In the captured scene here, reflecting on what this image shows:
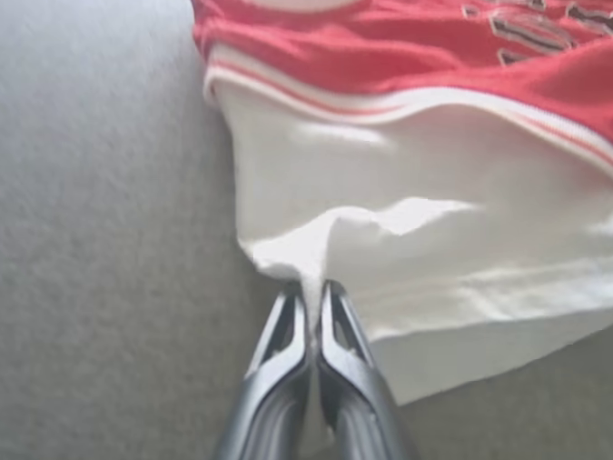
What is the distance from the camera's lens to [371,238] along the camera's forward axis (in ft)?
0.40

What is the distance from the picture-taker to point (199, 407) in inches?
4.12

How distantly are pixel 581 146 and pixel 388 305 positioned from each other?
3.43 inches

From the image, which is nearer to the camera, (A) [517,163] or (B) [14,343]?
(B) [14,343]

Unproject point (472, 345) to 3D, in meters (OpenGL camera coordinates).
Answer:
(0.047, -0.032, -0.122)

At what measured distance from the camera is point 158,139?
15.1 centimetres

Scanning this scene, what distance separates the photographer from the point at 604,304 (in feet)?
0.43

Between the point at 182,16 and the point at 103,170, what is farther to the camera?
the point at 182,16

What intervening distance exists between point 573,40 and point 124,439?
0.921 ft

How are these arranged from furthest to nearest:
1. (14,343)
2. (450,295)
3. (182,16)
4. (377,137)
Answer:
(182,16) → (377,137) → (450,295) → (14,343)

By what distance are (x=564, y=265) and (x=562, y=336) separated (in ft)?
0.07

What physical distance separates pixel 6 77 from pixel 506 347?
0.621 feet

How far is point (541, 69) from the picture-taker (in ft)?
0.58

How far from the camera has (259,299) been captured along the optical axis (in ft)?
0.40

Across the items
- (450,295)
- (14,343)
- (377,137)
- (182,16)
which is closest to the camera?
(14,343)

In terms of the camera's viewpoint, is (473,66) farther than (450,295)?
Yes

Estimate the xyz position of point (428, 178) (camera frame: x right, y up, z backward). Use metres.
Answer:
(0.040, 0.017, -0.147)

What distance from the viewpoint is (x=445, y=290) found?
0.13 meters

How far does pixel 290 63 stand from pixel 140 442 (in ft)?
0.40

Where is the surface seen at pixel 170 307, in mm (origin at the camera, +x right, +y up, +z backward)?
(-36, -21, -117)

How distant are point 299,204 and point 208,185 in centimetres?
3.0

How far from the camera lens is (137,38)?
0.608 feet

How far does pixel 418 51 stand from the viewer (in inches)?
7.04
